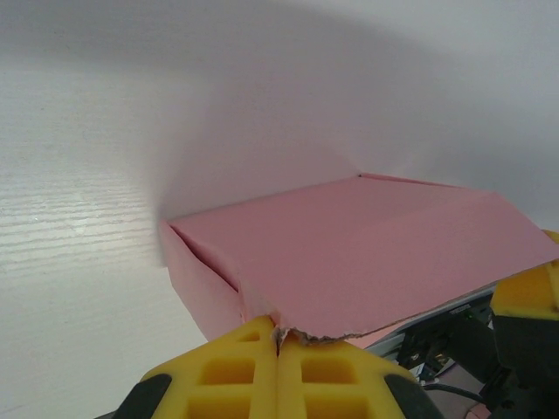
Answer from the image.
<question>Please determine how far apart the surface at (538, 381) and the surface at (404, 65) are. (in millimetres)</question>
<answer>207 millimetres</answer>
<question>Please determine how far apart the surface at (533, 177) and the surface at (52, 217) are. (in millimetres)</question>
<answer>536 millimetres</answer>
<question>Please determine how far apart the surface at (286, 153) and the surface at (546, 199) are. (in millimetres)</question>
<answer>498 millimetres</answer>
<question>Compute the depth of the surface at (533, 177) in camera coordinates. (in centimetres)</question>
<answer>45.2 centimetres</answer>
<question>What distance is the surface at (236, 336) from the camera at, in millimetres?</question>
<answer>79 millimetres</answer>
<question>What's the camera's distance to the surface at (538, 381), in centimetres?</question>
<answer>16.9 centimetres</answer>
